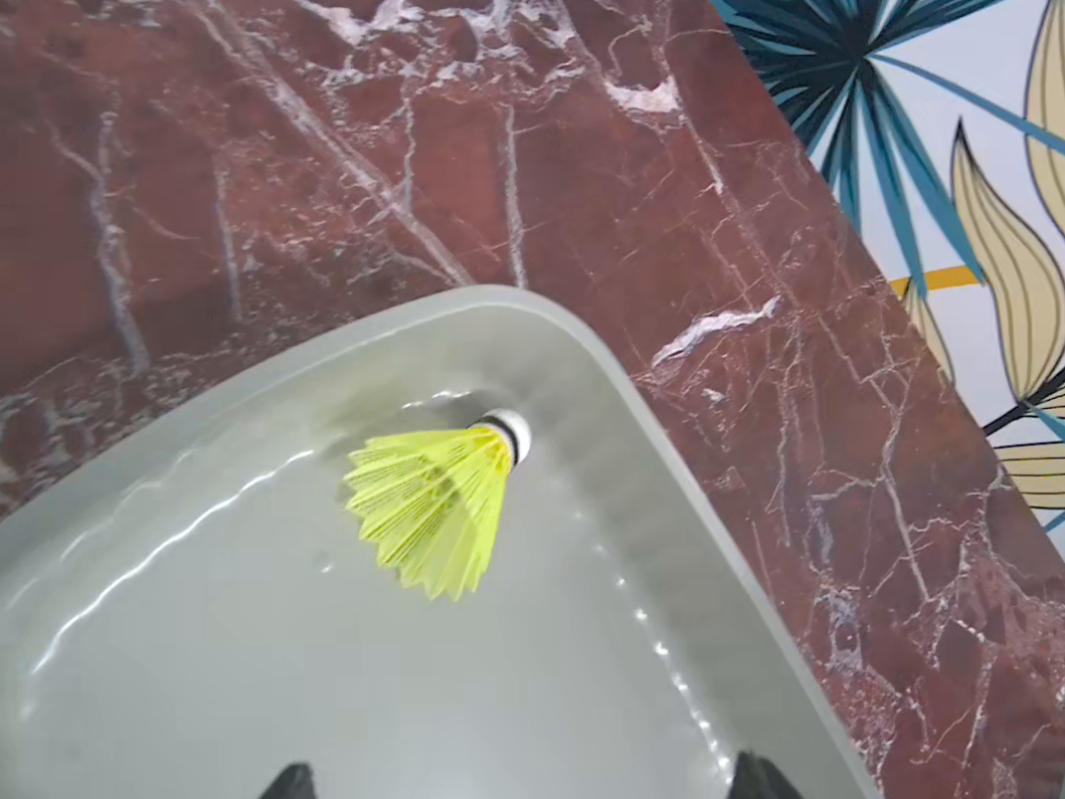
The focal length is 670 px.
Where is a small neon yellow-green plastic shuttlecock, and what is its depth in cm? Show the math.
Position in the image: (404, 493)
Edges: (354, 464), (500, 514)
Size in pixels = sqrt((500 - 354)**2 + (514 - 464)**2) = 154 px
Actual size ~ 6.1 cm
Distance from the camera = focal length * actual size / size in pixels = 670 * 6.1 / 154 = 26.5 cm
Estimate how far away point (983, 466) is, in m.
0.511
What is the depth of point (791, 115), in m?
0.566
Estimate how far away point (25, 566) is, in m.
0.178
